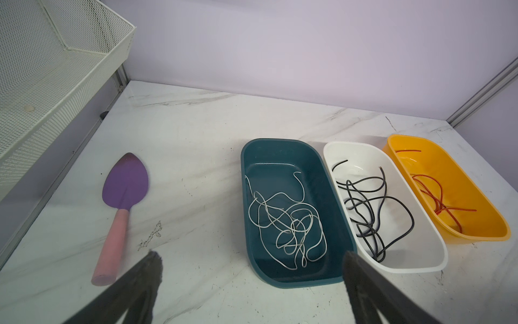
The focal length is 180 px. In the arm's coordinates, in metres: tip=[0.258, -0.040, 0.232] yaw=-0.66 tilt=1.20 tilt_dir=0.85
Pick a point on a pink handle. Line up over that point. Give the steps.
Pink handle: pixel (106, 268)
Going straight down, the gripper lands at: (228, 309)
Error right in the picture: about -0.157 m
Error up in the picture: about 0.035 m
Picture right, in the arm's axes = (cos(yaw), sin(yaw)) = (cos(-0.66), sin(-0.66)) = (0.790, -0.613)
Picture up, in the arm's axes = (-sin(yaw), cos(yaw)) = (0.613, 0.790)
Move = error right * picture right + error up * picture up = -0.157 * (0.790, -0.613) + 0.035 * (0.613, 0.790) = (-0.103, 0.124) m
New position = tip + move = (0.258, -0.040) + (-0.103, 0.124) = (0.155, 0.084) m
Length of the move = sqrt((-0.103)^2 + 0.124^2) = 0.161 m
Lined up already (within 0.02 m)? 0.161 >= 0.02, so no
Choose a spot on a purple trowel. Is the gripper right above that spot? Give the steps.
Purple trowel: pixel (126, 184)
Going straight down, the gripper lands at: (228, 309)
Error right in the picture: about -0.197 m
Error up in the picture: about 0.167 m
Picture right, in the arm's axes = (cos(yaw), sin(yaw)) = (cos(-0.66), sin(-0.66)) = (0.790, -0.613)
Picture up, in the arm's axes = (-sin(yaw), cos(yaw)) = (0.613, 0.790)
Move = error right * picture right + error up * picture up = -0.197 * (0.790, -0.613) + 0.167 * (0.613, 0.790) = (-0.053, 0.253) m
New position = tip + move = (0.258, -0.040) + (-0.053, 0.253) = (0.205, 0.213) m
Length of the move = sqrt((-0.053)^2 + 0.253^2) = 0.258 m
Lined up (within 0.02 m)? 0.258 >= 0.02, so no
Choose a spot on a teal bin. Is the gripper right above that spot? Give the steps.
Teal bin: pixel (272, 158)
Going straight down, the gripper lands at: (228, 309)
Error right in the picture: about 0.075 m
Error up in the picture: about 0.248 m
Picture right, in the arm's axes = (cos(yaw), sin(yaw)) = (cos(-0.66), sin(-0.66)) = (0.790, -0.613)
Picture up, in the arm's axes = (-sin(yaw), cos(yaw)) = (0.613, 0.790)
Move = error right * picture right + error up * picture up = 0.075 * (0.790, -0.613) + 0.248 * (0.613, 0.790) = (0.211, 0.150) m
New position = tip + move = (0.258, -0.040) + (0.211, 0.150) = (0.469, 0.110) m
Length of the move = sqrt(0.211^2 + 0.150^2) = 0.259 m
Lined up (within 0.02 m)? 0.259 >= 0.02, so no
